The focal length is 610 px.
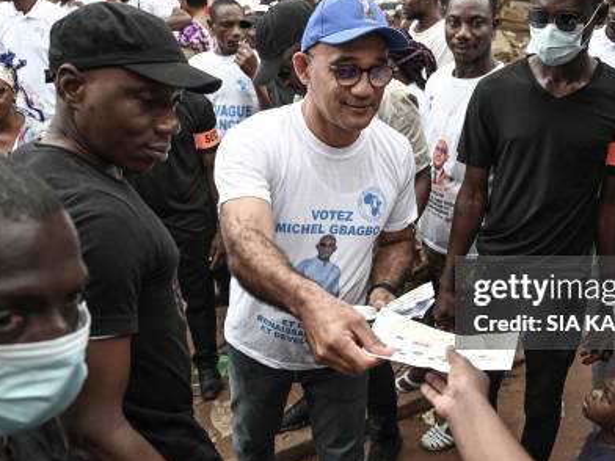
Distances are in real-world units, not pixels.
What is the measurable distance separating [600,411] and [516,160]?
109 centimetres

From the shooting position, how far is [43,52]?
5.51 metres

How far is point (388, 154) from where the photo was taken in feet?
7.83

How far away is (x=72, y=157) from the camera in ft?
5.57

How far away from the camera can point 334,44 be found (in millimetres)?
2144

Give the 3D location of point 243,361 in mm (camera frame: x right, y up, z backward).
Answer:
(-250, -525, -2544)

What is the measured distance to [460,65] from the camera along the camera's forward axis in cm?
361

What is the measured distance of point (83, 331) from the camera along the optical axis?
4.32ft

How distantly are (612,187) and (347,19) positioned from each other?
1474 mm

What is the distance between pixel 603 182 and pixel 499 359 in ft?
4.32

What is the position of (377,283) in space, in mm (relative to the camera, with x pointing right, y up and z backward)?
(283, -210, -2464)

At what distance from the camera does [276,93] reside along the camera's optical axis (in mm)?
3981

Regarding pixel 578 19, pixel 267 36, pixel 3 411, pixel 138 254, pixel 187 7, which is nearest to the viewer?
pixel 3 411

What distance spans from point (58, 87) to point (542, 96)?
191cm

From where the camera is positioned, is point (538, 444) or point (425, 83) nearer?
point (538, 444)

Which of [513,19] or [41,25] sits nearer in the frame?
[41,25]

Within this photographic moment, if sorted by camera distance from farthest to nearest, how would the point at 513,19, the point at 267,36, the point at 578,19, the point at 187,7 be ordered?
the point at 513,19, the point at 187,7, the point at 267,36, the point at 578,19

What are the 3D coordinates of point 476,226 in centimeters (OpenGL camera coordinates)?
(84, 2, -300)

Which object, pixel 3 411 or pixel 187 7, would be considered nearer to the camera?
pixel 3 411

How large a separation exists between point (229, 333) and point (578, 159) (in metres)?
1.66

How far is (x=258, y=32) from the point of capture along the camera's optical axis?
146 inches

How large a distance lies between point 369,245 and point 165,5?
717 cm

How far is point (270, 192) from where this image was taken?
2.23 meters
